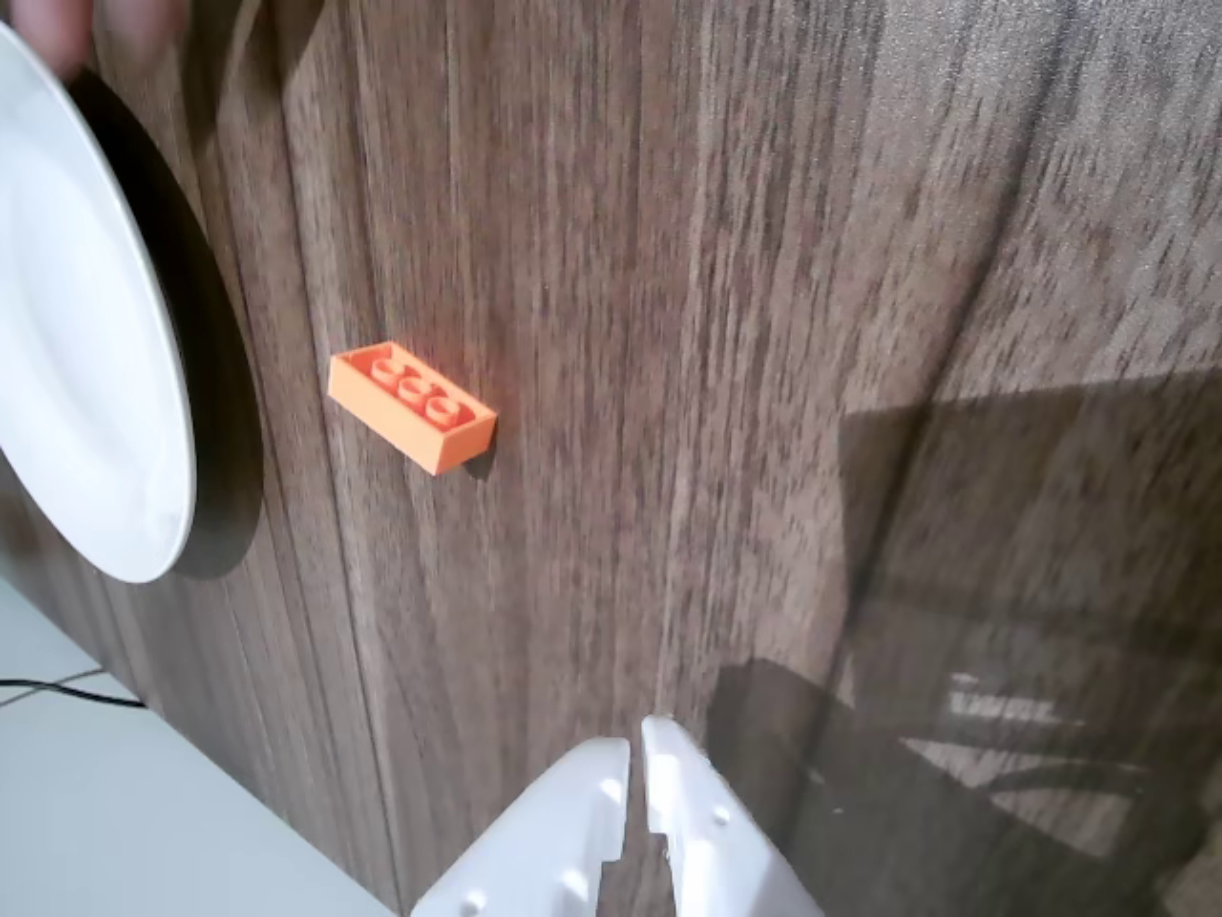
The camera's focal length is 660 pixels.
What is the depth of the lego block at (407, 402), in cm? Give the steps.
True span ≈ 3.9 cm
Edge pixels: (339, 354), (479, 454)
Apparent span = √((479 - 339)² + (454 - 354)²) = 172 px
Depth = focal length × true span / apparent span = 660 × 3.9 / 172 = 15.0 cm
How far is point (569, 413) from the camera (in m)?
0.138
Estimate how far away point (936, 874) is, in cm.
12.6
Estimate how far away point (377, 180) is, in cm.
14.6
